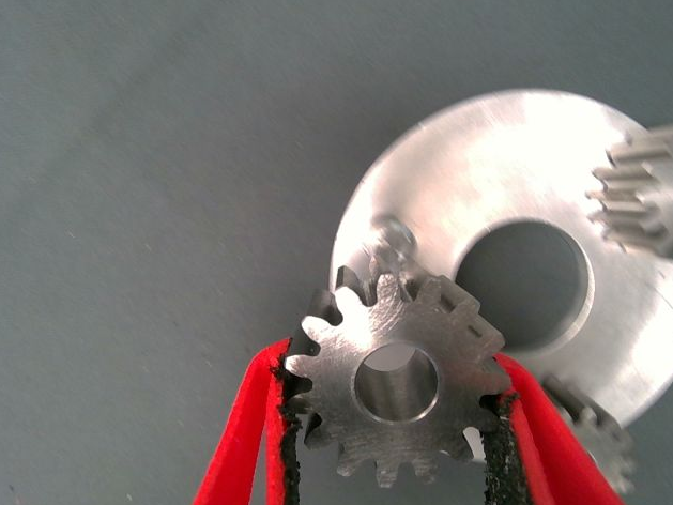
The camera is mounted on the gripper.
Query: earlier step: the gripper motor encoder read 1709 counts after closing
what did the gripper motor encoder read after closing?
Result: 1709 counts
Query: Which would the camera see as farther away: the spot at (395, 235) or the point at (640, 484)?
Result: point at (640, 484)
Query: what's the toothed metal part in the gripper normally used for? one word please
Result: transmission
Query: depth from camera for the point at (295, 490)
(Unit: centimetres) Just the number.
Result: 6.8
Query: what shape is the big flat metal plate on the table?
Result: it's a round disc with a circular hole in the middle.
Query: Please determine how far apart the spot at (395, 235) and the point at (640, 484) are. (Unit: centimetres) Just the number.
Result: 14.3
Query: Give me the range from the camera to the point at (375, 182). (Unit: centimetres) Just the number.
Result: 13.7
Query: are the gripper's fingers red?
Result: yes, the fingers are red with some black at the tips.
